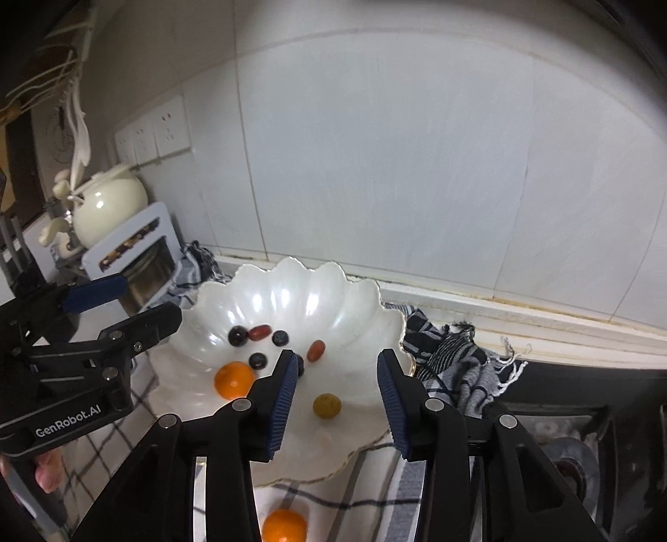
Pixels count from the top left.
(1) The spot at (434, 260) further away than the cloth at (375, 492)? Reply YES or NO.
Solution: YES
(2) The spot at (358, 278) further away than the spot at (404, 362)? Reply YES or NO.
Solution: YES
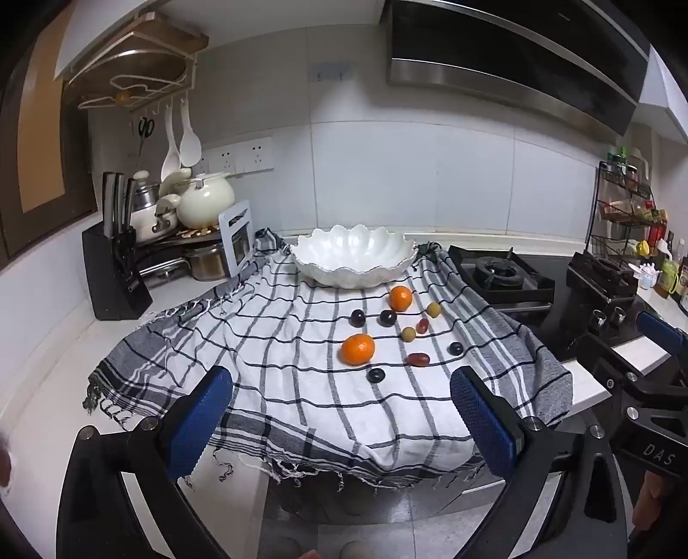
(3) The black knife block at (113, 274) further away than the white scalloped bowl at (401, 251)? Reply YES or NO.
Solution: NO
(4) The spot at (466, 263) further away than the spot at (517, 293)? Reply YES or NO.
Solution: YES
